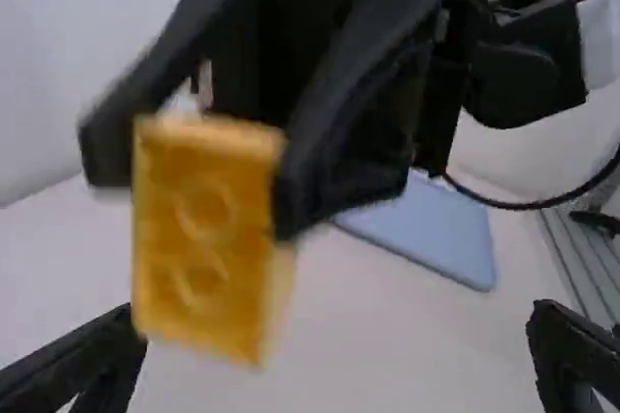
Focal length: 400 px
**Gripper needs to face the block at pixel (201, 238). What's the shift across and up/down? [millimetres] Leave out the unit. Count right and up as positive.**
[-25, +31]

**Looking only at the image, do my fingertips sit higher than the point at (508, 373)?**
yes

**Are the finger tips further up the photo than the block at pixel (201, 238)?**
no

